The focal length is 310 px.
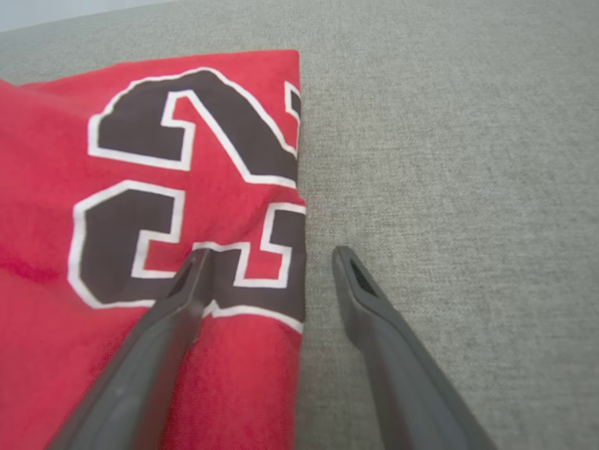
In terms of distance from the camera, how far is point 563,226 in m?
0.10

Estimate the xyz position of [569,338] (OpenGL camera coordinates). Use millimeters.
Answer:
(77, -32, -85)

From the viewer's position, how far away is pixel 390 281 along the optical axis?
3.84 inches

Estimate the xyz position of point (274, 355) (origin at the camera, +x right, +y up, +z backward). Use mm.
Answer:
(-7, -37, -83)

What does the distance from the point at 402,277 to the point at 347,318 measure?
24 millimetres

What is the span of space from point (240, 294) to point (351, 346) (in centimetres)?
3.7

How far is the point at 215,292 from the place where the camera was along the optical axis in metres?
0.10

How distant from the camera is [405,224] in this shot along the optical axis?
108 millimetres

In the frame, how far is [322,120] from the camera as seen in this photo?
0.14m

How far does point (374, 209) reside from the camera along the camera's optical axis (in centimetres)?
11.3

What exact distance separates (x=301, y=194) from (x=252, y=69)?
5.0cm

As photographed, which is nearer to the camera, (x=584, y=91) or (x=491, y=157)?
(x=491, y=157)

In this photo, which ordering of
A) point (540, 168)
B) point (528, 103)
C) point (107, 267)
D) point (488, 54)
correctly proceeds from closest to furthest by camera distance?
1. point (107, 267)
2. point (540, 168)
3. point (528, 103)
4. point (488, 54)

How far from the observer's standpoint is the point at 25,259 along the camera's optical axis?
8.9cm

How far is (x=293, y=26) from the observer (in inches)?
7.92

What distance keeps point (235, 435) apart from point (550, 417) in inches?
3.20

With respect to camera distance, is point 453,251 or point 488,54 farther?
point 488,54
